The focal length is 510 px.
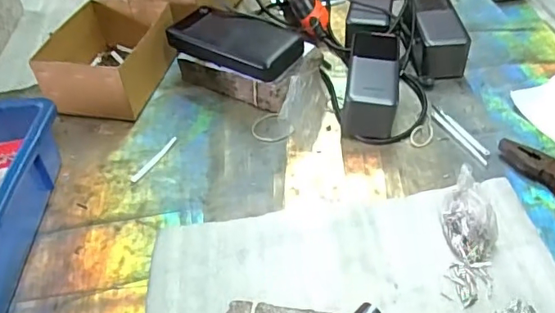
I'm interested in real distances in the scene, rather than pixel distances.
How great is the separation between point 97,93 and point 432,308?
40.0cm

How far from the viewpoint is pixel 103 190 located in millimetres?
514

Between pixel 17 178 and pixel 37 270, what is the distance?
86 mm

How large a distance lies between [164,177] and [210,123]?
0.301ft

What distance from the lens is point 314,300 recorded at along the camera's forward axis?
402 mm

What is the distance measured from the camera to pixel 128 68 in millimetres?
559

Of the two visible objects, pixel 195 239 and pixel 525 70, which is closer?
pixel 195 239

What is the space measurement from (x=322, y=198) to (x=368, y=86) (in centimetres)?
12.7

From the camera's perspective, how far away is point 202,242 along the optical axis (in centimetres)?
45.4

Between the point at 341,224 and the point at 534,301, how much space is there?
0.161m

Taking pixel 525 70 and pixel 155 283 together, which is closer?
pixel 155 283

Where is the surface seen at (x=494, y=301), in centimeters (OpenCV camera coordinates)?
(17.1, 11.4, 40.3)

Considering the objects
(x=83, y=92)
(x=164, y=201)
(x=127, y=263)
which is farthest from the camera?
(x=83, y=92)

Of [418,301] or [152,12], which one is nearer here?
[418,301]

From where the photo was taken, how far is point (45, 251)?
467 millimetres

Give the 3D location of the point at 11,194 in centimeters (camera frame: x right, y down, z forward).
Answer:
(-21.6, 3.1, 41.9)

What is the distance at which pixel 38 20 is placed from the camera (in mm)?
753

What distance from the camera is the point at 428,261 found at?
1.419 ft

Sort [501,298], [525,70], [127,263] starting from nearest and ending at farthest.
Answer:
[501,298]
[127,263]
[525,70]

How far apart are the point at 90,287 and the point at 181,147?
17.4 centimetres

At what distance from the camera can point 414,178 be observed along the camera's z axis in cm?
50.1

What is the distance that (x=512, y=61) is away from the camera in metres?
0.640

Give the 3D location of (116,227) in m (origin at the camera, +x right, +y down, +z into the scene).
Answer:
(-0.150, 0.066, 0.481)
